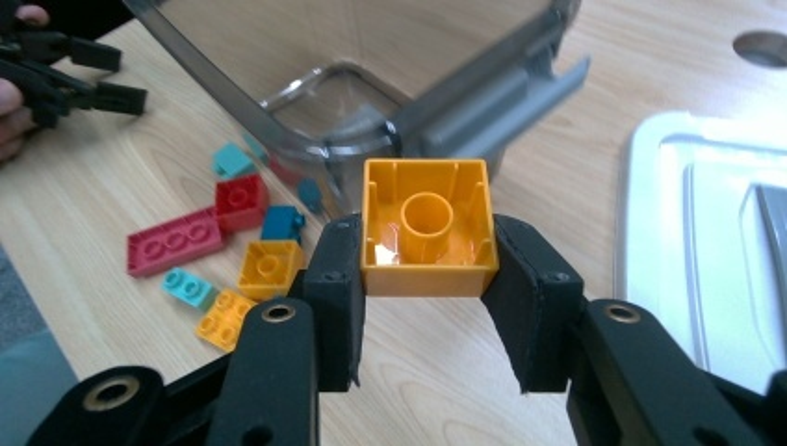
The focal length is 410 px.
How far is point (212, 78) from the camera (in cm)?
17.1
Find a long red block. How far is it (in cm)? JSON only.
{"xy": [171, 244], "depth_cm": 27.5}
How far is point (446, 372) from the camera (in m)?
0.219
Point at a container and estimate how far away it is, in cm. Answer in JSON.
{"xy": [353, 80], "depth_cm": 35.6}
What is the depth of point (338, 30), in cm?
35.6
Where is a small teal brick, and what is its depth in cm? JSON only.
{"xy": [184, 285], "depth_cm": 24.0}
